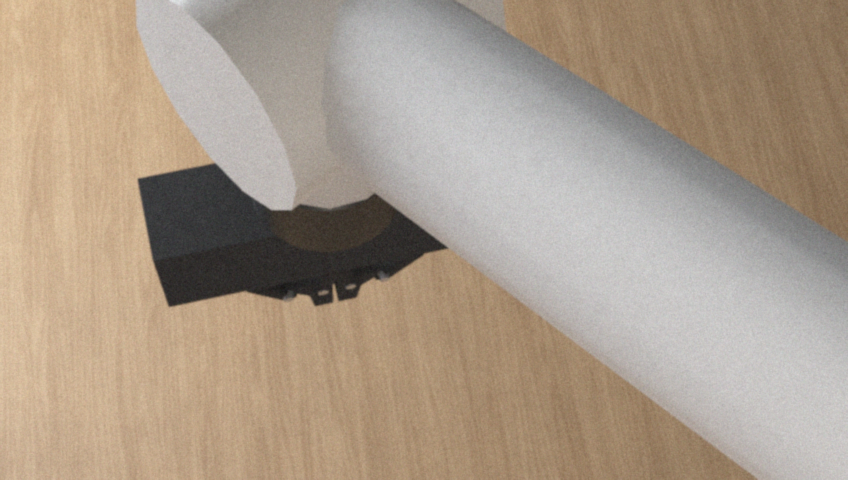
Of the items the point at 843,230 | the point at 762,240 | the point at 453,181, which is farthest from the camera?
the point at 843,230

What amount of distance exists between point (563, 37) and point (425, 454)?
38.1 centimetres

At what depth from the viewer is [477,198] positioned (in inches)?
15.45

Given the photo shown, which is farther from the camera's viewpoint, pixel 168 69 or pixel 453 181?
pixel 168 69

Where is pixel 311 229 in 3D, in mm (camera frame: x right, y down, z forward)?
(-41, -4, 540)

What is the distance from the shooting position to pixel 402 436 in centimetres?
103.9

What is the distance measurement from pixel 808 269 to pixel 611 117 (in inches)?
2.76

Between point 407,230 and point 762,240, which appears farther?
point 407,230

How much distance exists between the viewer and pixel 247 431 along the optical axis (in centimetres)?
104.0

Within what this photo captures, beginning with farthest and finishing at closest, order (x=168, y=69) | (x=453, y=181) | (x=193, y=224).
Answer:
(x=193, y=224), (x=168, y=69), (x=453, y=181)

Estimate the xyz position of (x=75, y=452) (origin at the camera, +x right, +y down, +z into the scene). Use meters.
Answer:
(-0.239, 0.146, 1.030)

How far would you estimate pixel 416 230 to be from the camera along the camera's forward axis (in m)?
0.595

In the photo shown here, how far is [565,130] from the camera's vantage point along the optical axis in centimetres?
38.6

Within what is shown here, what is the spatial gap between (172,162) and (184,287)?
576 millimetres

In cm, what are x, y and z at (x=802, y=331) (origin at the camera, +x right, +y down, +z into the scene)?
(8.6, 2.1, 33.9)

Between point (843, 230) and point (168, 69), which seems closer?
point (168, 69)

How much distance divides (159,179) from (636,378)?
0.256 meters

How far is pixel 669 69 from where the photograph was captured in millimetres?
1204

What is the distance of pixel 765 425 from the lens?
1.122ft

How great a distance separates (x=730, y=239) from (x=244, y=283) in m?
0.287

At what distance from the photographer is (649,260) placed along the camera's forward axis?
0.361 meters

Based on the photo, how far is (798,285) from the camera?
0.345 m
